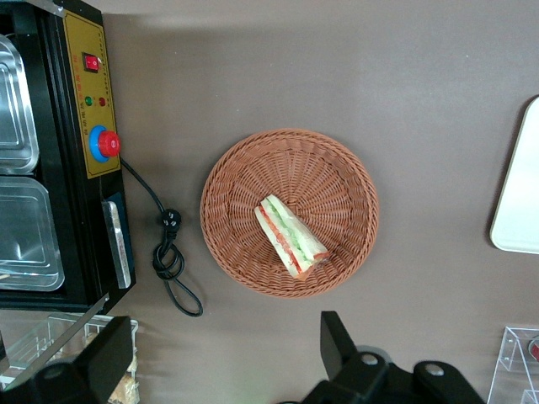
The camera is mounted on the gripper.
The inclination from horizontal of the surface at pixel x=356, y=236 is 60°.
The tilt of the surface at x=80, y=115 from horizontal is 88°.
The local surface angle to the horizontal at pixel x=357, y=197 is 62°.
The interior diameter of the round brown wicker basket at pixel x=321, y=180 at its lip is 0.27 metres.
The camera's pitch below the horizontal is 75°.
